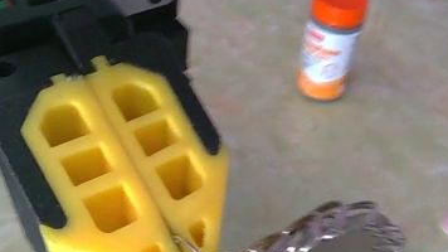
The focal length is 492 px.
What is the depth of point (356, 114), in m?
0.504
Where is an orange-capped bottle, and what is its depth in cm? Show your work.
Position in the image: (330, 41)
Edge pixels: (303, 36), (355, 47)
Span in pixels = sqrt((355 - 303)**2 + (47 - 36)**2) = 53 px
Physical span ~ 5.0 cm
Distance from the camera = focal length * physical span / span in pixels = 492 * 5.0 / 53 = 46.4 cm
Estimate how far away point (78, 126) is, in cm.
12.5
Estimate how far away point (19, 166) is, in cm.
11.1
